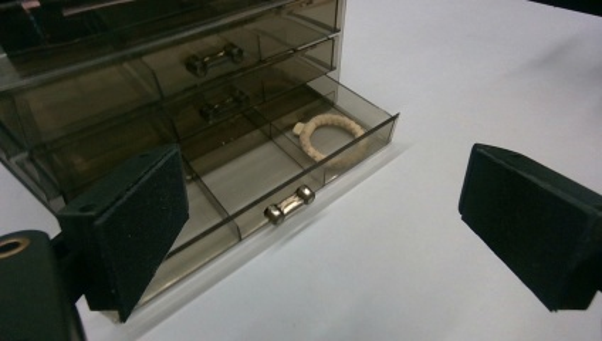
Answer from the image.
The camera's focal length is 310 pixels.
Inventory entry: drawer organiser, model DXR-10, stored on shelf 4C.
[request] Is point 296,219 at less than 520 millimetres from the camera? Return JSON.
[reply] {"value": true}
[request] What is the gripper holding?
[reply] Nothing
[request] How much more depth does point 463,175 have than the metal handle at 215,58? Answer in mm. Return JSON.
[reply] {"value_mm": 53}
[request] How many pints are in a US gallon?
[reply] There are 8 US pints in a US gallon.
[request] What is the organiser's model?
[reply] The organiser's model is DXR-10.
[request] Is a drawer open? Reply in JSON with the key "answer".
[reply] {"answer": "yes"}
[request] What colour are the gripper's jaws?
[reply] Black
